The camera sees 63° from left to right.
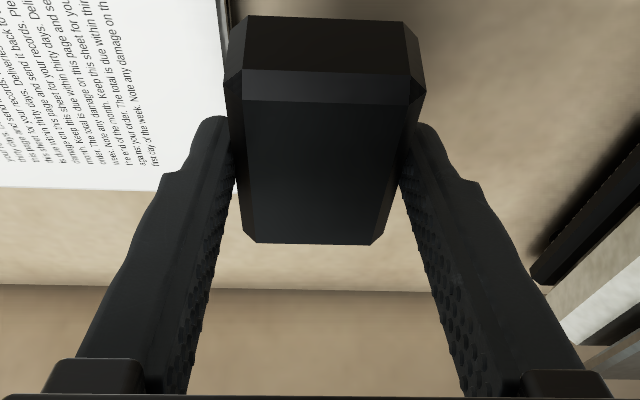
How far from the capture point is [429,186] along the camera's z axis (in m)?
0.129

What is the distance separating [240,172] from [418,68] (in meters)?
0.058

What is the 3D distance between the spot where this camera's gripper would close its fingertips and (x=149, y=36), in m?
0.079

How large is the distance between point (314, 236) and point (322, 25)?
0.239ft

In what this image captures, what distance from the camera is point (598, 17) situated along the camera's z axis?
0.706 ft

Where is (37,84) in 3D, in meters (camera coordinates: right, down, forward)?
(-0.115, -0.047, 0.211)

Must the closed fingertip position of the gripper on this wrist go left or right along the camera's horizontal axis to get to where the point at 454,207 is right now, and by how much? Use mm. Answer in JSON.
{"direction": "right", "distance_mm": 32}

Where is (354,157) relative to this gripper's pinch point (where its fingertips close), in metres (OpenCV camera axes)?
(0.010, 0.007, -0.025)

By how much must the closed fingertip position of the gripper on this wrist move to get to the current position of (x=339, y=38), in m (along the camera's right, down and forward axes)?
(0.006, -0.022, -0.037)

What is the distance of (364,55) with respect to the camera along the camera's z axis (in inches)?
5.02

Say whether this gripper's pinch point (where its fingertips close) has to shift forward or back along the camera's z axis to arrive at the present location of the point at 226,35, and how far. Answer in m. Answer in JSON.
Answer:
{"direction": "forward", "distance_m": 0.030}

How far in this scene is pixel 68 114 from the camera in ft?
0.742

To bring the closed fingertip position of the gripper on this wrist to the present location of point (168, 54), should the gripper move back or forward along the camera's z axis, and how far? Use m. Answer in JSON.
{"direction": "forward", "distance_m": 0.032}

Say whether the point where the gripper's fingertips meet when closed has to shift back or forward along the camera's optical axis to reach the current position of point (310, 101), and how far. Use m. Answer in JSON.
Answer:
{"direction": "back", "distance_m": 0.043}

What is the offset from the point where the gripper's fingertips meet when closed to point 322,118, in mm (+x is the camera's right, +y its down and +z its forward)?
(1, -2, -38)

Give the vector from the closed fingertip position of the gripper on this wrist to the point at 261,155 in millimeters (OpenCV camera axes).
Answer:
(-15, 6, -26)

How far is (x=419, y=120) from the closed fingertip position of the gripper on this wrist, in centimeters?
11.4

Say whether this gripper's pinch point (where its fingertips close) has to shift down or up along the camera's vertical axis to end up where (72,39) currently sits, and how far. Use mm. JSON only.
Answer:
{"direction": "up", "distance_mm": 41}

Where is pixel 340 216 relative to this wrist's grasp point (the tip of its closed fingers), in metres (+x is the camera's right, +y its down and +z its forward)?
(0.007, 0.023, 0.000)

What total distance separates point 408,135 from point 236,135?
46 millimetres
